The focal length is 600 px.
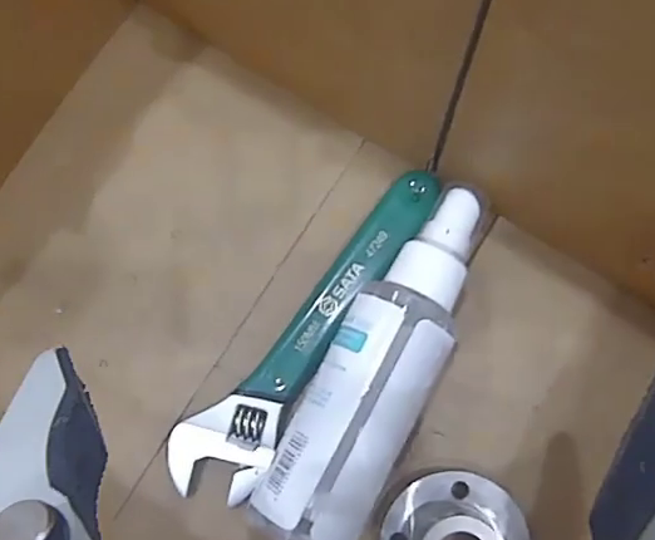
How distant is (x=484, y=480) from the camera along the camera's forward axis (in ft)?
0.698

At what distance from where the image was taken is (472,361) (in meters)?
0.229

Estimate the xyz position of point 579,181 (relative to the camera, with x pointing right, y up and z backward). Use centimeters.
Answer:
(7.5, 2.7, -18.2)

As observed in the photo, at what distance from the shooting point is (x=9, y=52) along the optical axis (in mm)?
235

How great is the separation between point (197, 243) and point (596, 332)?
0.162 metres

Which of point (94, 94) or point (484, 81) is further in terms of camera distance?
point (94, 94)

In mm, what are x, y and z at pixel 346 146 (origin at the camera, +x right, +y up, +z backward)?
(6, 50, -252)

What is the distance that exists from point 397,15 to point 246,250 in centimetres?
11.4

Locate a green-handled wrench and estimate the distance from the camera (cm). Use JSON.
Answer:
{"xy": [308, 340], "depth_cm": 22.8}

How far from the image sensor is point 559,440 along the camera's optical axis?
21.9 centimetres

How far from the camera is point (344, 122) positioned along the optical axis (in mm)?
251

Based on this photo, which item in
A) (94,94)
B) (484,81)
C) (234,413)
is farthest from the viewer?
(94,94)

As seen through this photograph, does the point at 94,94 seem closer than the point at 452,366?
No

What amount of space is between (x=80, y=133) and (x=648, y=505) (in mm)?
251

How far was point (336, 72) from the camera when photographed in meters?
0.215

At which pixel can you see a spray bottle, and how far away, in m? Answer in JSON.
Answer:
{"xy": [368, 391], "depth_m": 0.193}

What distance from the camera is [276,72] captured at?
24.7cm

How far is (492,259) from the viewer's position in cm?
23.7

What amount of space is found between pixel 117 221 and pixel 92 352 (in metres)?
0.053
